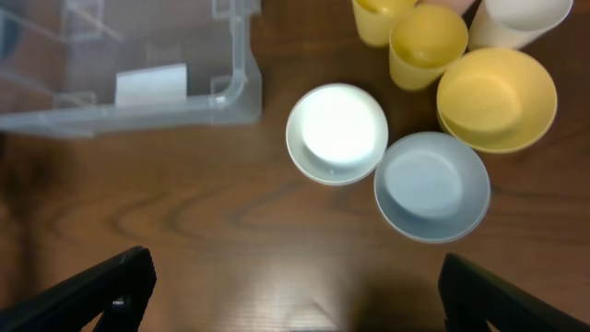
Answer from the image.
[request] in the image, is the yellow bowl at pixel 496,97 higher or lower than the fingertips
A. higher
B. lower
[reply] A
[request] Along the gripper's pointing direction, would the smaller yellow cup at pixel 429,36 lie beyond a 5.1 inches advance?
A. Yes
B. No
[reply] A
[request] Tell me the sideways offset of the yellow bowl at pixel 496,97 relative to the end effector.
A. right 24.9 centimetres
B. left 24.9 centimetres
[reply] A
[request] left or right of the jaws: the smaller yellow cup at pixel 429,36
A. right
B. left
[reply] A
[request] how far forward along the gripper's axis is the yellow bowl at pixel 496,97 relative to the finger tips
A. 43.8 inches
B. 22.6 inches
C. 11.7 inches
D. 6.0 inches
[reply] C
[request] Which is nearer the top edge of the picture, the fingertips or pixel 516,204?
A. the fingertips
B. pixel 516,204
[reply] B
